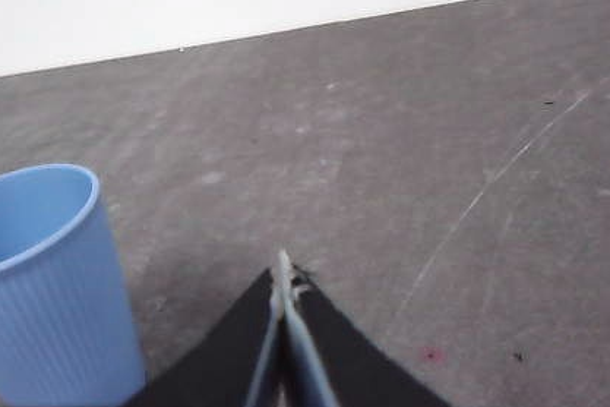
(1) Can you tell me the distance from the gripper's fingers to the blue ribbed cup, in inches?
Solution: 5.6 inches
